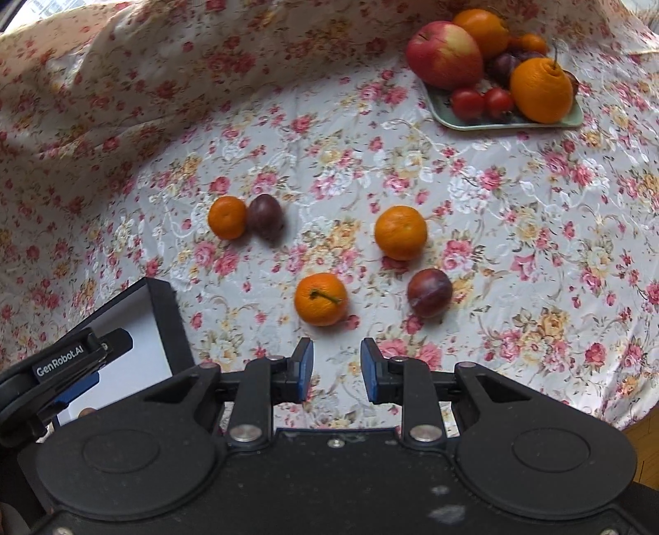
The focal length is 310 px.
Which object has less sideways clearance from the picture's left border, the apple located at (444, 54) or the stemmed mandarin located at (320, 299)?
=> the stemmed mandarin
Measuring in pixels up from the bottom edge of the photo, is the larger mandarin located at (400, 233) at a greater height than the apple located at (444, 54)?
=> no
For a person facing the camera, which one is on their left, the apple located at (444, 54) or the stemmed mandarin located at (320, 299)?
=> the apple
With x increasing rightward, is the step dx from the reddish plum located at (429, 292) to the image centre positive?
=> no
